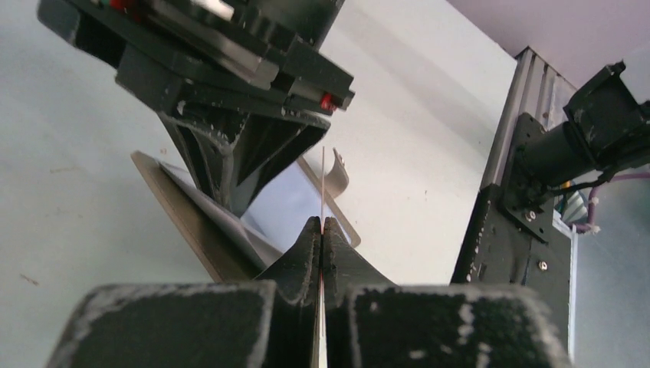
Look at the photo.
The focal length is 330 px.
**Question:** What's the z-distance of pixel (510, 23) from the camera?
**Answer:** Maybe 589 millimetres.

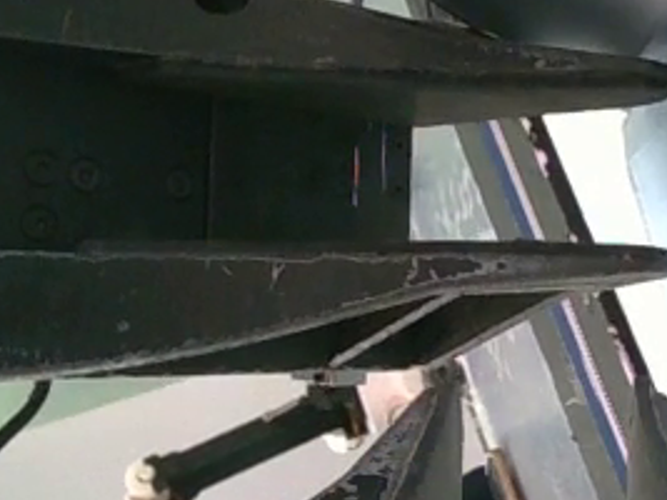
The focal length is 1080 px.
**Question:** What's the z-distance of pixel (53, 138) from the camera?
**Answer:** Maybe 197 millimetres.

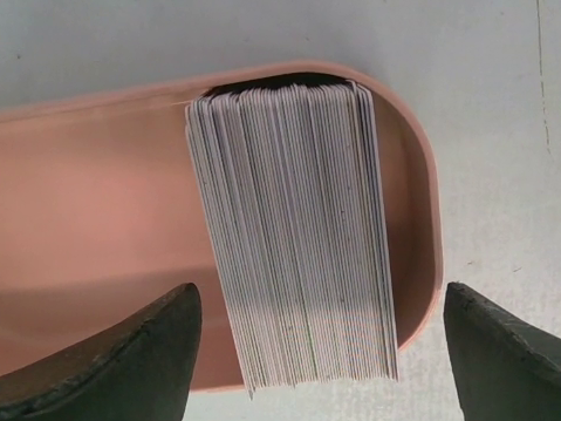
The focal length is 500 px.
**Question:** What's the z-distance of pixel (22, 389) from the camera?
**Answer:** Maybe 76 millimetres.

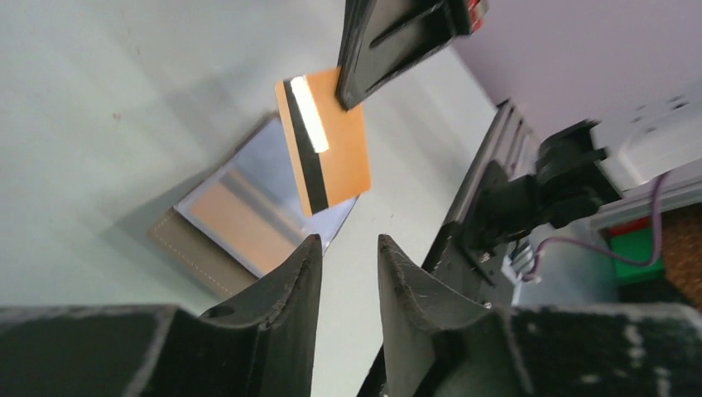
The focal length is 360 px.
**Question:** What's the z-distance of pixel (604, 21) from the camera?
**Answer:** Maybe 542 millimetres.

